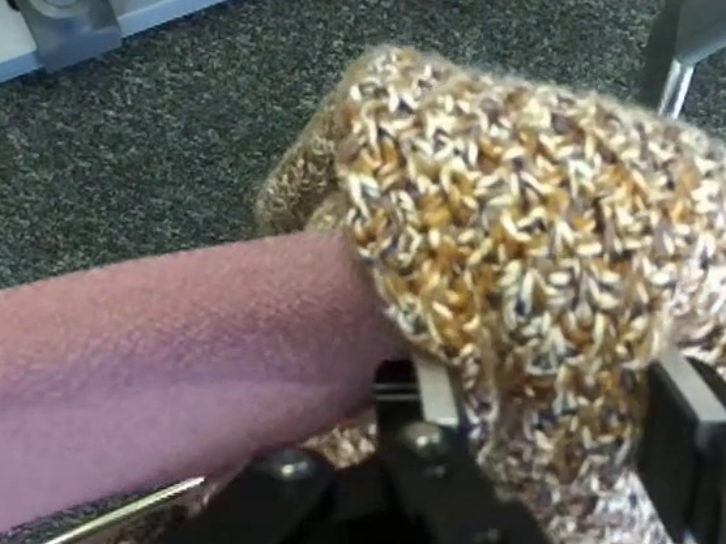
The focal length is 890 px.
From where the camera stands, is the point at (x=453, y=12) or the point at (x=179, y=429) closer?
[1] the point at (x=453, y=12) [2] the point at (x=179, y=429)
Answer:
2
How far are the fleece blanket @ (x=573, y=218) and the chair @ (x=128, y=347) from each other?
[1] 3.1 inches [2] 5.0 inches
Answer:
1
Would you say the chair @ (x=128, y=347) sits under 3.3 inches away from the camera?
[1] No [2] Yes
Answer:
1
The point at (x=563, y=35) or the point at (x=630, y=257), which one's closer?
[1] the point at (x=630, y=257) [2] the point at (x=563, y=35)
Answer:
1
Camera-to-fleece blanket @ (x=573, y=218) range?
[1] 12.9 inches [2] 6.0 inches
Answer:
2
